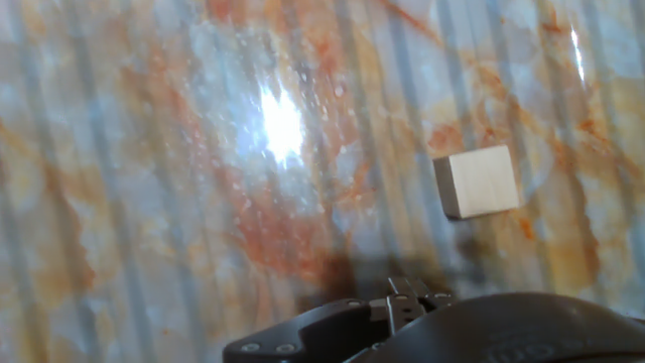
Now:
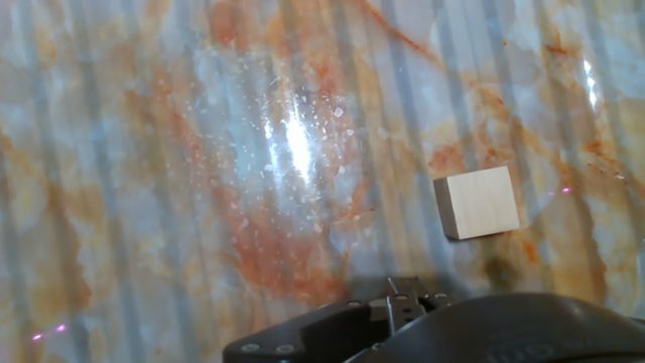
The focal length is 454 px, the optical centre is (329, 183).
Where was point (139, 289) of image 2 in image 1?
[143, 270]
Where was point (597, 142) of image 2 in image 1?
[589, 121]
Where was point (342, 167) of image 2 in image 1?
[343, 147]
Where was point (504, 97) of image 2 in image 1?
[501, 75]
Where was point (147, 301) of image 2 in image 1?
[152, 282]
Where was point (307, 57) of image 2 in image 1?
[306, 33]
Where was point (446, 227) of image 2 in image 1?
[447, 206]
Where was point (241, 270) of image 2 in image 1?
[245, 250]
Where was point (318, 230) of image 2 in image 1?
[321, 210]
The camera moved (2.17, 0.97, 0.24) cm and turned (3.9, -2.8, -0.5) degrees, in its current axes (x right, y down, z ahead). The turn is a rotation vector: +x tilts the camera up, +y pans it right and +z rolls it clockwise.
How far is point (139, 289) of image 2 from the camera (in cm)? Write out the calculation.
Same point in image 1: (143, 270)
Lens distortion: small
Corrected for the turn = (143, 270) rotated by (-3.9, 2.8, 0.5) degrees = (165, 299)
Disparity in x = 165 - 139 = 26 px
Pixels from centre = 165 - 329 = -164 px
Depth = (focal length · move right - pixels from centre · move ahead) / disparity = (454 · 2.17 - (-164) · 0.24) / 26 = (985.18 - (-39.36)) / 26 = 1024.54 / 26 = 39.4 cm
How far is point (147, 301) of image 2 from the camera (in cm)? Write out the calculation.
Same point in image 1: (152, 282)
Lens distortion: small
Corrected for the turn = (152, 282) rotated by (-3.9, 2.8, 0.5) degrees = (173, 311)
Disparity in x = 173 - 147 = 26 px
Pixels from centre = 173 - 329 = -156 px
Depth = (focal length · move right - pixels from centre · move ahead) / disparity = (454 · 2.17 - (-156) · 0.24) / 26 = (985.18 - (-37.44)) / 26 = 1022.62 / 26 = 39.3 cm
